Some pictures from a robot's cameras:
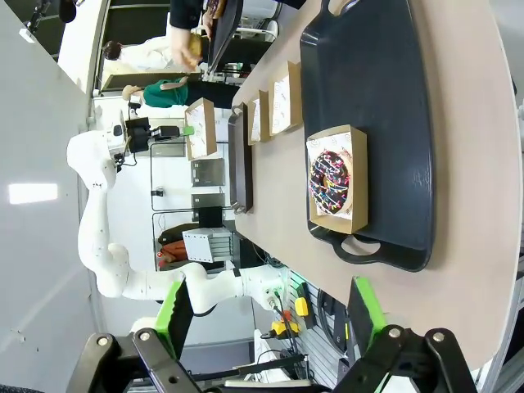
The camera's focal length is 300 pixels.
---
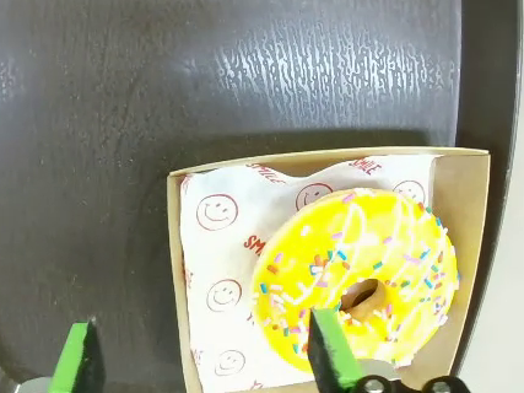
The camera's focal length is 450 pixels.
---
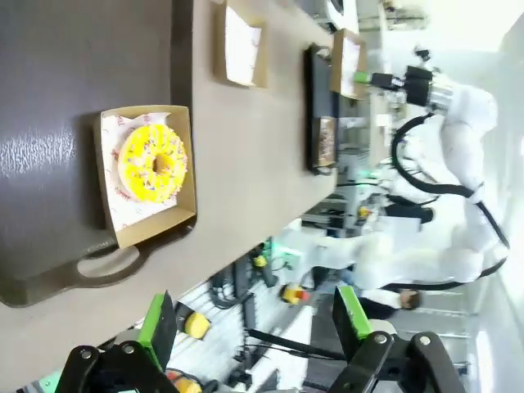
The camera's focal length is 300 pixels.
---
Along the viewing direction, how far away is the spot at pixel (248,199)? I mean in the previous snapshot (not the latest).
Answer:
0.18 meters
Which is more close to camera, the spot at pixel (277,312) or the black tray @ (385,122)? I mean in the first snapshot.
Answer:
the black tray @ (385,122)
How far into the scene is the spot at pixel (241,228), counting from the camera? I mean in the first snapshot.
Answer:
1.20 meters
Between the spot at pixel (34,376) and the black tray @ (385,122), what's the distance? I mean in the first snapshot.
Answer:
3.14 meters
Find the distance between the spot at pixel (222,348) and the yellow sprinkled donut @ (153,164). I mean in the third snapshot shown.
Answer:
0.67 meters
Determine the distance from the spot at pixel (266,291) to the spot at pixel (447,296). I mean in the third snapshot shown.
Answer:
4.59 meters
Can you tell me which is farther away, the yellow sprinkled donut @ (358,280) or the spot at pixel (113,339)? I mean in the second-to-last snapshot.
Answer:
the spot at pixel (113,339)
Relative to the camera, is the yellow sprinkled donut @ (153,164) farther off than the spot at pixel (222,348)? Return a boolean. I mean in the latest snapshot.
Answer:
false
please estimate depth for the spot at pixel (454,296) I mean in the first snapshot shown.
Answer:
0.26 meters
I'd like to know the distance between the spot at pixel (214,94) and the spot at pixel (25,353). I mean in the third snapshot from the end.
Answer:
3.12 meters
